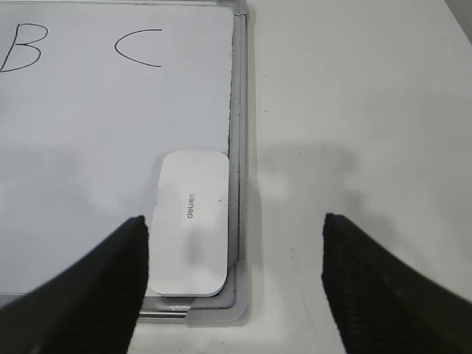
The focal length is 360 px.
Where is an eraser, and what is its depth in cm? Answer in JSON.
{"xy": [190, 223], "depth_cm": 29.3}
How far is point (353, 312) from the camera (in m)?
0.096
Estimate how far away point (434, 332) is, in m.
0.061
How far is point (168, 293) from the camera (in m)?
0.266
